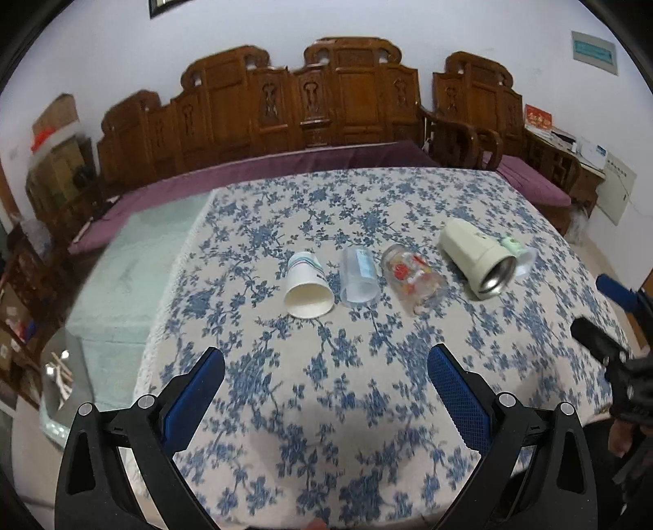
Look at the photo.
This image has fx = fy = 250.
Q: Please tell me the depth of point x=278, y=272 as seen from the camera.
a: 80.4 cm b: 43.5 cm c: 148.6 cm
A: b: 43.5 cm
Q: Please tell me the depth of point x=446, y=473 as seen from the camera.
a: 19.7 cm b: 30.1 cm
A: a: 19.7 cm
Q: Please tell me the depth of point x=272, y=173 as seen from the camera.
a: 61.2 cm b: 102.2 cm
A: b: 102.2 cm
Q: Please tell me the depth of point x=403, y=82 as seen from the camera.
a: 170.6 cm b: 101.7 cm
A: b: 101.7 cm
